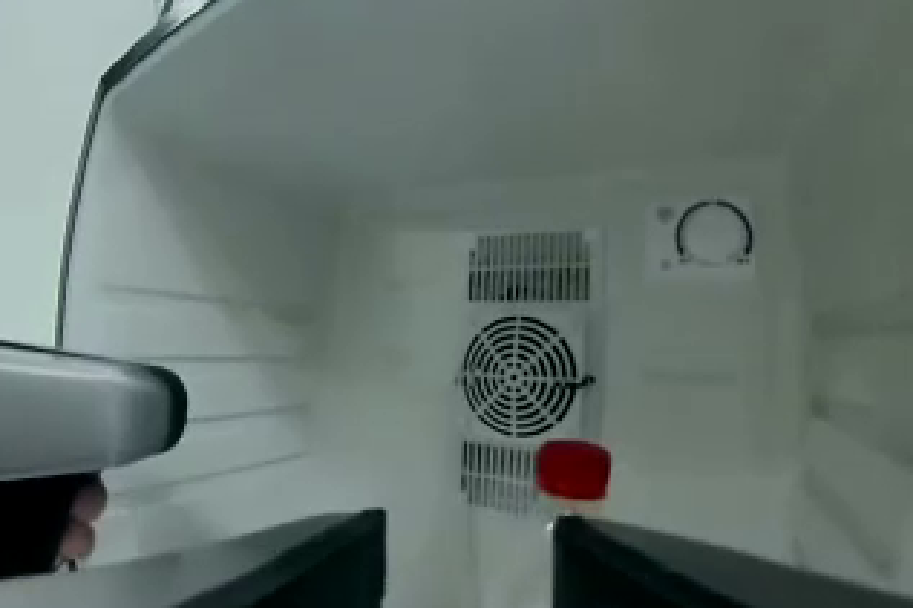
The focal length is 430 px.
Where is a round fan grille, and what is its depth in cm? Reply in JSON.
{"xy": [522, 378], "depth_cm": 28.0}
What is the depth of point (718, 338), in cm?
23.6
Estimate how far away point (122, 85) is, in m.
0.188
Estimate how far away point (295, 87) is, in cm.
19.1
